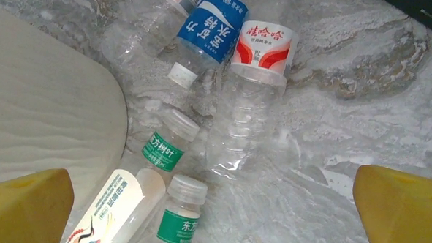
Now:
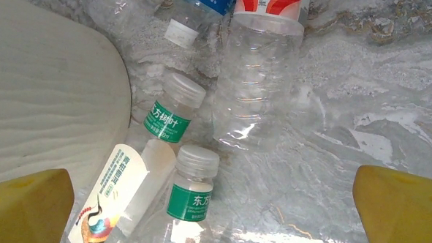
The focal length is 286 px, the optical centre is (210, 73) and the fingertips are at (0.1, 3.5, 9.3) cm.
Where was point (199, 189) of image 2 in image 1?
[188, 215]
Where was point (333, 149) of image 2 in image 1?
[306, 185]
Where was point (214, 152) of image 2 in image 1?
[202, 183]
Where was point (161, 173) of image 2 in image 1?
[152, 200]
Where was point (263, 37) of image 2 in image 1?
[254, 85]
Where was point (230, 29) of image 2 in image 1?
[227, 76]
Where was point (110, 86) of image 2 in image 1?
[112, 115]
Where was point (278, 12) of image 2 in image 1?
[268, 66]
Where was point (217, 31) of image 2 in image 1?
[212, 75]
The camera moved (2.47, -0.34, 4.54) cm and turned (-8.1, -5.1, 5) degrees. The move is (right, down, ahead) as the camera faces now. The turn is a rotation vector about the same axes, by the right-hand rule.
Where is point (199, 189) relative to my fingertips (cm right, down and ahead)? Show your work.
Same point in image 1: (188, 215)
Lens distortion: small
Corrected for the turn = (188, 215) rotated by (8.1, 5.1, -5) degrees = (224, 168)
Parallax in x = 224 − 199 = 25 px
Pixels from centre = 224 − 210 = 14 px
Depth = (focal length × move right − pixels from centre × move ahead) / parallax = (286 × 2.47 − 14 × 4.54) / 25 = (706.42 − 63.56) / 25 = 642.86 / 25 = 25.7 cm
Right of the camera = (x − centre x) × depth / focal length = (199 − 210) × 25.7 / 286 = -1.0 cm
Down from the camera = (y − centre y) × depth / focal length = (189 − 73) × 25.7 / 286 = 10.4 cm
From the fingertips = (right, down, depth) − fingertips = (-1.0, 10.4, 25.7) − (0.1, 3.5, 9.3) = (-1.1, 6.9, 16.4) cm
Between the fingers? no
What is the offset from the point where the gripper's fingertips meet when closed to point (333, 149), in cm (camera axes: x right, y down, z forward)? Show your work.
Same point in image 1: (306, 185)
Lens distortion: small
Corrected for the turn = (306, 185) rotated by (8.1, 5.1, -5) degrees = (338, 134)
Parallax in y = 134 − 149 = -15 px
Pixels from centre = 134 − 73 = 61 px
Depth = (focal length × move down − pixels from centre × move ahead) / parallax = (286 × (-0.34) − 61 × 4.54) / (-15) = (-97.24 − 276.94) / (-15) = -374.18 / (-15) = 24.9 cm
Right of the camera = (x − centre x) × depth / focal length = (333 − 210) × 24.9 / 286 = 10.7 cm
Down from the camera = (y − centre y) × depth / focal length = (149 − 73) × 24.9 / 286 = 6.6 cm
From the fingertips = (right, down, depth) − fingertips = (10.7, 6.6, 24.9) − (0.1, 3.5, 9.3) = (10.6, 3.1, 15.6) cm
Between the fingers? no
